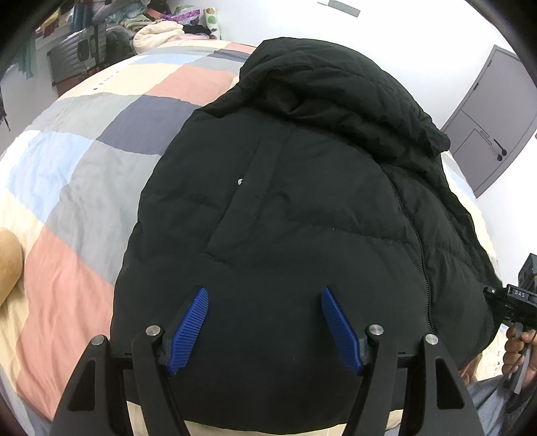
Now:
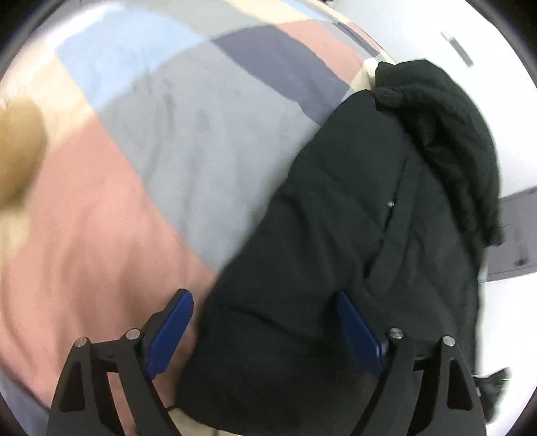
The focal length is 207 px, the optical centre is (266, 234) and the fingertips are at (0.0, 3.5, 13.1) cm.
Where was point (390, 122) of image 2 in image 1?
[238, 118]
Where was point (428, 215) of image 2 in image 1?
[295, 170]
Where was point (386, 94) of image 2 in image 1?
[223, 99]
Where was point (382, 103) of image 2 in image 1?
[220, 109]
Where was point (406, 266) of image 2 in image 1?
[261, 224]
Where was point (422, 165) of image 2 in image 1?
[293, 131]
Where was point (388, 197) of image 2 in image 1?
[233, 179]
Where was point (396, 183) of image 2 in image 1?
[245, 164]
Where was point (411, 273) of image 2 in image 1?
[275, 228]
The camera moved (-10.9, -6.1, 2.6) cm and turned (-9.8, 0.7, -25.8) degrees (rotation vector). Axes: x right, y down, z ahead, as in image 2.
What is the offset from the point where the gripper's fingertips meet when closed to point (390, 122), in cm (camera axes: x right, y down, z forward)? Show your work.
Match in image 1: (238, 118)
Lens distortion: too large to triangulate
Depth by eye: about 18.8 cm
Right of the camera: about 15.0 cm
Down from the camera: about -13.5 cm
From the fingertips = (right, down, depth) - fingertips = (15.0, -13.5, 18.8) - (0.0, 3.5, 13.1) = (15.0, -17.0, 5.7) cm
Between the fingers? no
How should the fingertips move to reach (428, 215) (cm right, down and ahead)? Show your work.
Match in image 1: (295, 170)
Lens distortion: too large to triangulate
Depth by eye: about 17.9 cm
Right of the camera: about 18.1 cm
Down from the camera: about -2.2 cm
From the fingertips = (right, down, depth) - fingertips = (18.1, -2.2, 17.9) - (0.0, 3.5, 13.1) = (18.1, -5.7, 4.8) cm
Between the fingers? no
